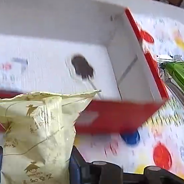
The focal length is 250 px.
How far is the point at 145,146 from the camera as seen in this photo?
0.421 m

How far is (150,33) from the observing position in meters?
0.639

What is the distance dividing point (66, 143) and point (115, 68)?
374mm

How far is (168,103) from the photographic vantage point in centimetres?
50.9

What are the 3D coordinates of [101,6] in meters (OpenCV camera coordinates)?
(0.022, -0.157, 0.445)

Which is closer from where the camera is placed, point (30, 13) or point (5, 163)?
point (5, 163)

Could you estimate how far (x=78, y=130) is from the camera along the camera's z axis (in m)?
0.372

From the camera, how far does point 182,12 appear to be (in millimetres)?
828

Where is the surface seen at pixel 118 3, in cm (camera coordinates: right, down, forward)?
(8.4, -24.7, 67.7)

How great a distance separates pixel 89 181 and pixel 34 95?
0.060 metres

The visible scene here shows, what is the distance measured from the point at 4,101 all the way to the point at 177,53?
1.904ft

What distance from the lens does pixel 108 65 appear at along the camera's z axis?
1.652 feet

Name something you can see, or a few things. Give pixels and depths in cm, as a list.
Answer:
- dark lollipop (83, 67): 46.3 cm
- pale yellow snack bag (37, 133): 12.7 cm
- red cardboard box (123, 116): 35.3 cm

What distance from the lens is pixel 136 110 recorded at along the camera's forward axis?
1.120ft

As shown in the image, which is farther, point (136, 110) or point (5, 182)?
point (136, 110)

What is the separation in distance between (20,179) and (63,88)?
305 millimetres

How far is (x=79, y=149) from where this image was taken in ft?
1.213

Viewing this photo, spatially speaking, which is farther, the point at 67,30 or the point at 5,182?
the point at 67,30
